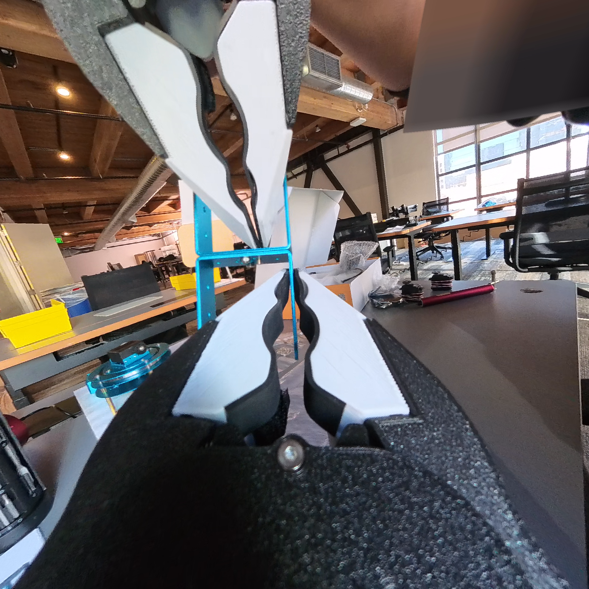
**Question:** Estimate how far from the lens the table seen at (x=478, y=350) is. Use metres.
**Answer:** 0.37 m.

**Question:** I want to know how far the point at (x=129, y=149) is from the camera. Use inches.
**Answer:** 191 in.

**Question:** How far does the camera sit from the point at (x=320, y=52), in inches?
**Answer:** 119 in.

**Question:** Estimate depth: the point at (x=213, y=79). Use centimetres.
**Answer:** 262 cm.

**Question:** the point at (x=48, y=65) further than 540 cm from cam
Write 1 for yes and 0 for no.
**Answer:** 0

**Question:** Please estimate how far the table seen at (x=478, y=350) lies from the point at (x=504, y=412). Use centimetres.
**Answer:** 13 cm.

